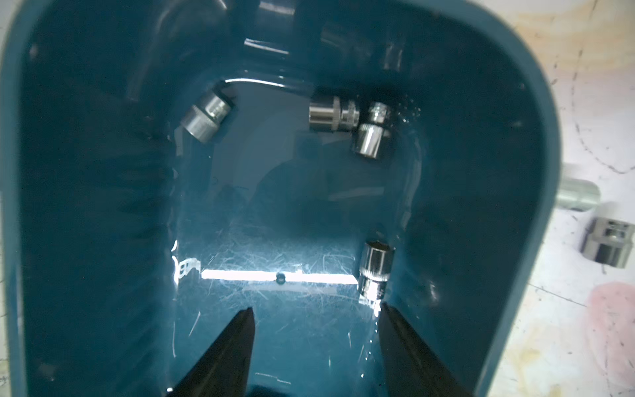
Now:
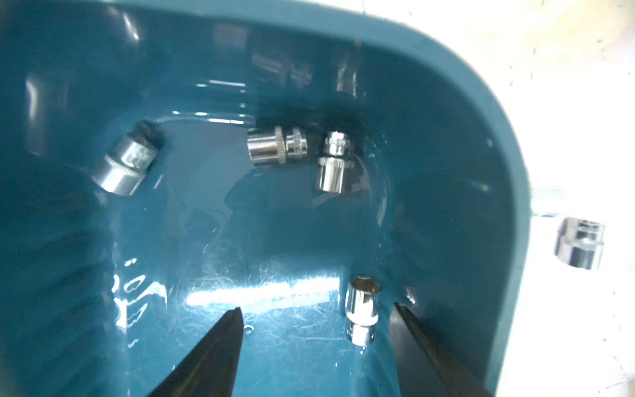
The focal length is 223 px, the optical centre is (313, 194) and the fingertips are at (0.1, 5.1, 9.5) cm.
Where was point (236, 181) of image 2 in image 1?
[289, 140]
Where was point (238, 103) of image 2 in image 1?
[302, 71]
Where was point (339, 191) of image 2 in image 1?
[374, 156]
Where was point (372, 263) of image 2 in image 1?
[390, 235]
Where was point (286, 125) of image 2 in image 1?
[342, 96]
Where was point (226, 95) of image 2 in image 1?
[296, 62]
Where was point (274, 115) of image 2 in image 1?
[330, 85]
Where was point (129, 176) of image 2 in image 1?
[209, 125]
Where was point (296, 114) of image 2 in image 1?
[350, 86]
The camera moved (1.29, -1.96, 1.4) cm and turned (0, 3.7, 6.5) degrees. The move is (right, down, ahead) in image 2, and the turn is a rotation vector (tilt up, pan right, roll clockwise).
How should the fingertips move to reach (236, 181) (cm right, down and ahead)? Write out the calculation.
In image 1: (289, 140)
Lens distortion: small, but non-square pixels can throw off triangulation
Depth by eye: about 11.1 cm
Right of the camera = (x - centre x) * depth / focal length = (236 - 313) * 11.1 / 223 = -3.8 cm
Down from the camera = (y - centre y) * depth / focal length = (181 - 194) * 11.1 / 223 = -0.6 cm
From the fingertips = (right, down, depth) - fingertips = (-3.8, -0.6, 11.1) - (0.1, 5.1, 9.5) = (-3.9, -5.7, 1.6) cm
Between the fingers? no
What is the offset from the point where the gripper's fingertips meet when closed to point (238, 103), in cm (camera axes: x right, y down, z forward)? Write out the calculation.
In image 1: (302, 71)
Lens distortion: small
Without the rotation = (302, 71) rotated by (0, -3.7, -6.5) degrees = (274, 73)
Shift in x = 274 - 238 = 36 px
Pixels from centre = 274 - 313 = -39 px
Depth = (focal length * move right - pixels from centre * move ahead) / shift = (223 * 1.29 - (-39) * 1.4) / 36 = (287.67 - (-54.6)) / 36 = 342.27 / 36 = 9.5 cm
Right of the camera: about -3.2 cm
Down from the camera: about -3.7 cm
From the fingertips = (right, down, depth) - fingertips = (-3.2, -3.7, 9.5) - (0.1, 5.1, 9.5) = (-3.3, -8.8, 0.0) cm
Between the fingers? no
